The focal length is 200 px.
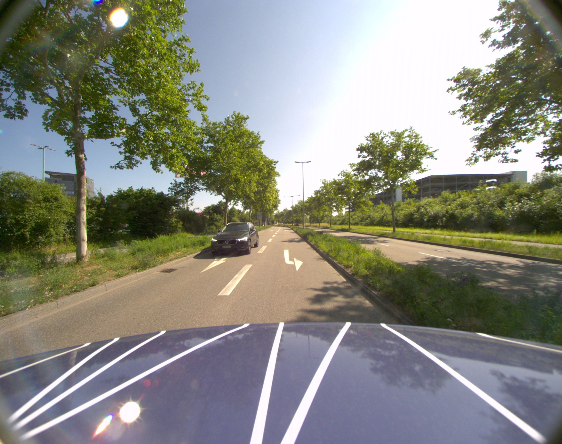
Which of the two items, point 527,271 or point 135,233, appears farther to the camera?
point 135,233

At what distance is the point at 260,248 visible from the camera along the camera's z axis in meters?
13.2

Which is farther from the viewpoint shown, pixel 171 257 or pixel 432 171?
pixel 432 171

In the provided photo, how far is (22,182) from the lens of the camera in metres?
9.97

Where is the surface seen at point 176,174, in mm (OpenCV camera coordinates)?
(-4464, -2088, 8308)

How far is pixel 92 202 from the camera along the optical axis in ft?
47.2

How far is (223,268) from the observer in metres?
7.59

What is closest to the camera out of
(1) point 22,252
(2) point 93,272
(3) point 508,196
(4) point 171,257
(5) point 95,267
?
(2) point 93,272

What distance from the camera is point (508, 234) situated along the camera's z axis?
59.9 ft

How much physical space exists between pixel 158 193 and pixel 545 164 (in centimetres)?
2711

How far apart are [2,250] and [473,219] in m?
38.1

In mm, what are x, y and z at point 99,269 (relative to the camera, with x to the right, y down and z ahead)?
(-6004, 1484, 6495)

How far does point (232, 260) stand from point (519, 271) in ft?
34.8

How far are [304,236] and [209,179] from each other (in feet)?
33.0

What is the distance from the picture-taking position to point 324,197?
4949 cm

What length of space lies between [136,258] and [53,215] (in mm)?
6585

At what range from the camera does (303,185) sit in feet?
92.1

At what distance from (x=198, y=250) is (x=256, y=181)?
16070mm

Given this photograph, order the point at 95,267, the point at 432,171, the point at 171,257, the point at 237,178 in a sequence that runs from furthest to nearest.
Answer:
the point at 432,171 → the point at 237,178 → the point at 171,257 → the point at 95,267

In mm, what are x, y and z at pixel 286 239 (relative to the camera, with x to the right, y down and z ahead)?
(398, 1469, 19458)

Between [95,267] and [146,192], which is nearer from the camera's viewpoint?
[95,267]

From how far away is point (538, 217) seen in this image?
682 inches

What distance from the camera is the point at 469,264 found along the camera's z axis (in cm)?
795
